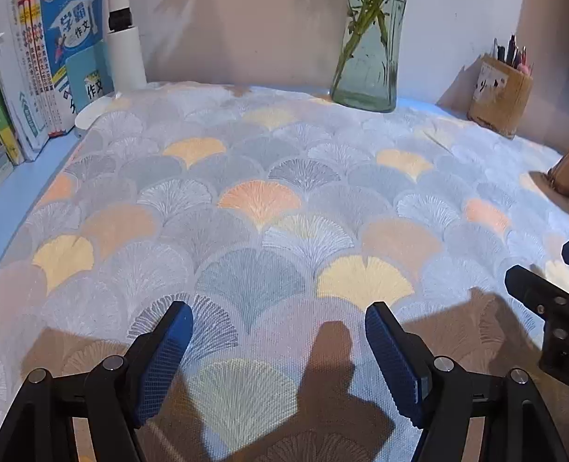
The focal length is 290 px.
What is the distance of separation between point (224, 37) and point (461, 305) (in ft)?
1.401

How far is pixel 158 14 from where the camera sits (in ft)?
0.991

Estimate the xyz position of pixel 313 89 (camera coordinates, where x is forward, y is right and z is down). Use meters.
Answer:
(0.384, 0.043, -0.208)

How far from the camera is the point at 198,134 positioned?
0.846 feet

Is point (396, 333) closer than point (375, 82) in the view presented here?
Yes

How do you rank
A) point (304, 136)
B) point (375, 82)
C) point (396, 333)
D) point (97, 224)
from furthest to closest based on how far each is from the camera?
1. point (375, 82)
2. point (304, 136)
3. point (97, 224)
4. point (396, 333)

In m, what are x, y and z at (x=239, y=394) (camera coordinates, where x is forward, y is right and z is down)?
(0.110, -0.019, 0.072)

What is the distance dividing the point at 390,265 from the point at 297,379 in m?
0.088

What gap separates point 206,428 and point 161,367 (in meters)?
0.043

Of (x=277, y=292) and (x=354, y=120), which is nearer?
(x=277, y=292)

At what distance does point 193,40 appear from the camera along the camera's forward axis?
341 millimetres

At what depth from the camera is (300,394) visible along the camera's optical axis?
11.2 centimetres

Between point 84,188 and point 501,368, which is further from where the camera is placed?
point 84,188

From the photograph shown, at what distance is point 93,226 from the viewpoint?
0.169 metres

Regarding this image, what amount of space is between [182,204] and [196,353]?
0.106 meters

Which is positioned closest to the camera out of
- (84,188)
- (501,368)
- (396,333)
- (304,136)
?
(396,333)

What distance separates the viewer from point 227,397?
10.8 centimetres

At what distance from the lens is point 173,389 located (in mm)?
108

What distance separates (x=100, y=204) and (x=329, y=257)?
0.559 ft

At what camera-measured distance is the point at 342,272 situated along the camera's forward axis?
15.9 centimetres

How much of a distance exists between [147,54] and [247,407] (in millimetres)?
470

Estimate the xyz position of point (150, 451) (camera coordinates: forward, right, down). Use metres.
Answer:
(0.086, -0.057, 0.095)

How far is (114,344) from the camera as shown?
0.117 m
